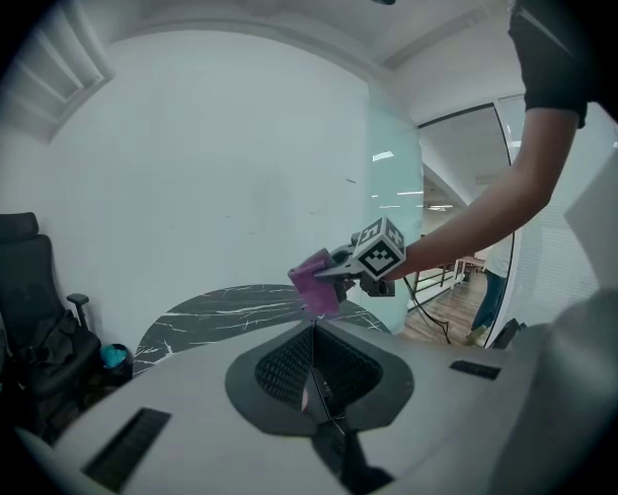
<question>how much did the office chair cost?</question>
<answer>can't tell from the photo</answer>
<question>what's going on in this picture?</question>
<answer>someone is reaching in from the right with a handheld device covered in black and white markers, in a white-walled room with an office chair on the left and a doorway on the right.</answer>
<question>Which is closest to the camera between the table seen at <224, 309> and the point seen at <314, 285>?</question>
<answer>Closer: the point seen at <314, 285></answer>
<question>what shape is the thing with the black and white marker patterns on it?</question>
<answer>a cube</answer>
